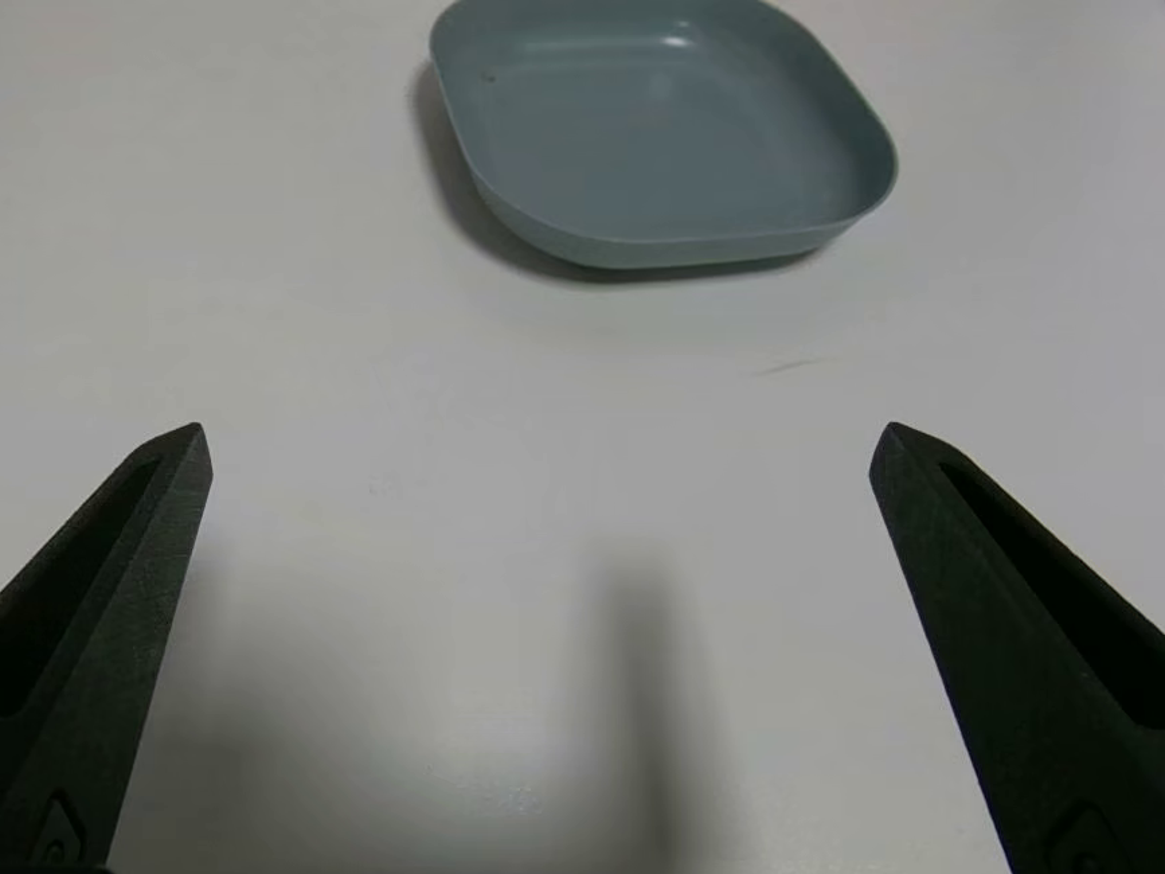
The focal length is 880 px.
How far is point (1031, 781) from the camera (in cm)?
8.2
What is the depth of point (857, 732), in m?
0.18
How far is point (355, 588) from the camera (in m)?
0.20
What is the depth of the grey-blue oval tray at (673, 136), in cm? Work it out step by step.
Real size ≈ 13.6 cm
Opposite edges: (457, 134), (887, 134)
Apparent size = 887 - 457 = 430 px
Distance from the camera = focal length * real size / apparent size = 880 * 13.6 / 430 = 27.8 cm
